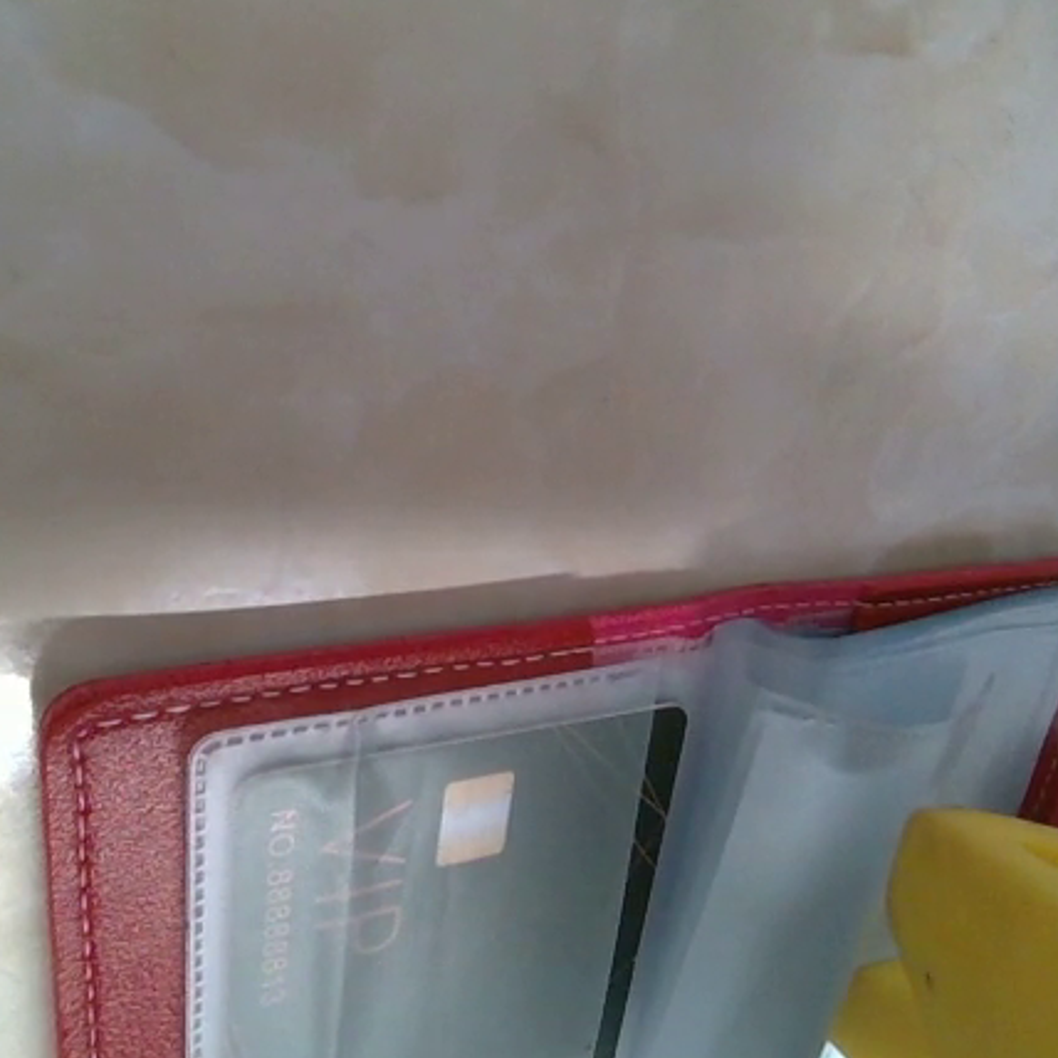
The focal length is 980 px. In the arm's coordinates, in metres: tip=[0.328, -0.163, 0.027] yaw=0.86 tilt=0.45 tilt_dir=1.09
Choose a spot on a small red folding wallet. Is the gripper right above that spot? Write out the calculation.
Small red folding wallet: at (124, 735)
Where the gripper would land: (360, 777)
Error right in the picture ≈ -0.023 m
Error up in the picture ≈ 0.012 m
Picture right, in the arm's axes = (cos(yaw), sin(yaw)) = (cos(0.86), sin(0.86)) = (0.652, 0.758)
Picture up, in the arm's axes = (-sin(yaw), cos(yaw)) = (-0.758, 0.652)
Move = error right * picture right + error up * picture up = -0.023 * (0.652, 0.758) + 0.012 * (-0.758, 0.652) = (-0.024, -0.010) m
Target = tip + move = (0.328, -0.163) + (-0.024, -0.010) = (0.304, -0.173) m
Length of the move = sqrt((-0.024)^2 + (-0.010)^2) = 0.026 m
Lined up (within 0.02 m)? 0.026 >= 0.02, so no
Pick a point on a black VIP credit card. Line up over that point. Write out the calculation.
Black VIP credit card: at (443, 901)
Where the gripper would land: (360, 777)
Error right in the picture ≈ 0.011 m
Error up in the picture ≈ -0.020 m
Picture right, in the arm's axes = (cos(yaw), sin(yaw)) = (cos(0.86), sin(0.86)) = (0.652, 0.758)
Picture up, in the arm's axes = (-sin(yaw), cos(yaw)) = (-0.758, 0.652)
Move = error right * picture right + error up * picture up = 0.011 * (0.652, 0.758) + (-0.020) * (-0.758, 0.652) = (0.022, -0.005) m
Target = tip + move = (0.328, -0.163) + (0.022, -0.005) = (0.350, -0.168) m
Length of the move = sqrt(0.022^2 + (-0.005)^2) = 0.023 m
Lined up to begin with (within 0.02 m)? 0.023 >= 0.02, so no
